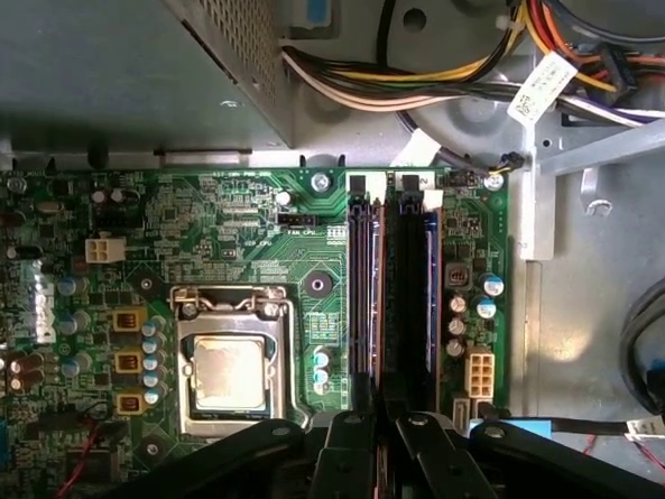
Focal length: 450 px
Depth of pixel x=176, y=132 from the viewer? about 16.2 centimetres
Guess how far the power supply box at pixel x=118, y=58 is from the lens. about 8.7 centimetres
Range to pixel x=590, y=186? about 17.7 centimetres
Could you tell me how far apart the power supply box at pixel x=118, y=58 and the CPU socket at pixel x=230, y=372 really are? about 13.7 centimetres
Can you measure pixel x=590, y=186 to pixel x=153, y=273? about 18.7 centimetres
Give me the range from the camera to the CPU socket at pixel x=230, y=372. about 19.0 centimetres
Depth of pixel x=153, y=273 from the viewer? about 19.4 centimetres
